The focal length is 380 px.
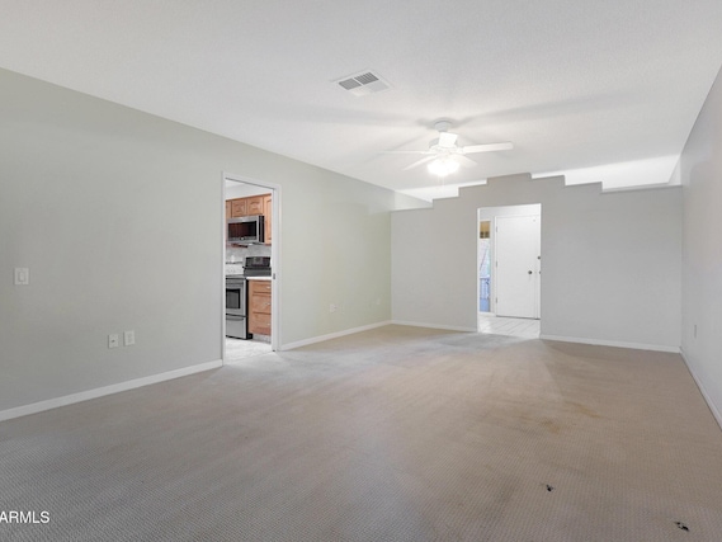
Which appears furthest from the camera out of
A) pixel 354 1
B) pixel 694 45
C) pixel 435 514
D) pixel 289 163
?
pixel 289 163

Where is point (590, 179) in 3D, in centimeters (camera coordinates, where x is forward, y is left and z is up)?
(635, -387, 154)

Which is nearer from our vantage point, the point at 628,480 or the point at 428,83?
the point at 628,480

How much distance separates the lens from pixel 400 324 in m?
6.90

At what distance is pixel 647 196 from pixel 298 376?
4.83m

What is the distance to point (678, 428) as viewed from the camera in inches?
99.2

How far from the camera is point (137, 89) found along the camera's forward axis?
3016 mm

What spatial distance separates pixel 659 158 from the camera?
16.1 feet

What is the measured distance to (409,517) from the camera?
5.39 ft

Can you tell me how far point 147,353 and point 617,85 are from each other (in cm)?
455

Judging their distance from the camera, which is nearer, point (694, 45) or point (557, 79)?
point (694, 45)

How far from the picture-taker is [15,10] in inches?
82.3

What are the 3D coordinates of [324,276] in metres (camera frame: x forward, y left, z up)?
(5.50, 0.53, -0.07)

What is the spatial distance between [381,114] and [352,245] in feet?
9.21

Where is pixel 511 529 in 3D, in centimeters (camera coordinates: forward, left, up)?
(156, -62, -107)

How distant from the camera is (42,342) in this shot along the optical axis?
2.86 metres

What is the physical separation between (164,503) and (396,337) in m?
4.22

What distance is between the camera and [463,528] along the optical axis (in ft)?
5.14

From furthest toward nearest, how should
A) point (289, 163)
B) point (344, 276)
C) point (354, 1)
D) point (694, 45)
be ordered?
point (344, 276)
point (289, 163)
point (694, 45)
point (354, 1)

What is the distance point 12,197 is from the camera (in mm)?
2717

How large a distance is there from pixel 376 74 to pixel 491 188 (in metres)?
3.82

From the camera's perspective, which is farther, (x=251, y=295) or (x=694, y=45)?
(x=251, y=295)

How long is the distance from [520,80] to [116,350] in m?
3.95
